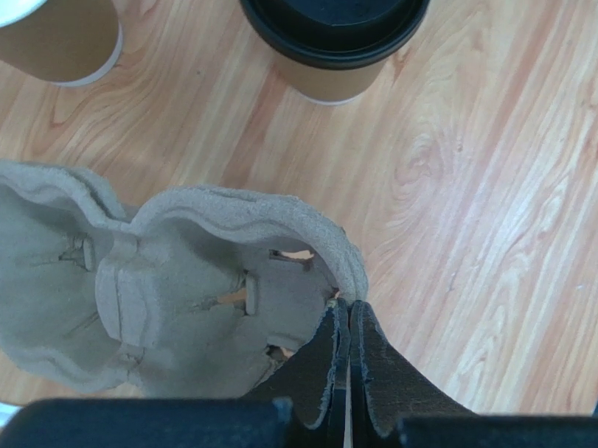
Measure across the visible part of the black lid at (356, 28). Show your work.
Physical size ~ 7.0 cm
Endpoints: (254, 28), (416, 28)
Apparent size = 416 - 254 = 162 px
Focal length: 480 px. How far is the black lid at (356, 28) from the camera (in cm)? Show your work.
Distance from the camera = focal length * physical size / apparent size = 480 * 7.0 / 162 = 20.7 cm
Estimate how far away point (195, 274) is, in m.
0.19
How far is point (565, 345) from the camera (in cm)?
30.4
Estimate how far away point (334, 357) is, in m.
0.10
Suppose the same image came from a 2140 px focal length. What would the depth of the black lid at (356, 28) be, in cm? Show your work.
Distance from the camera = focal length * physical size / apparent size = 2140 * 7.0 / 162 = 92.5 cm
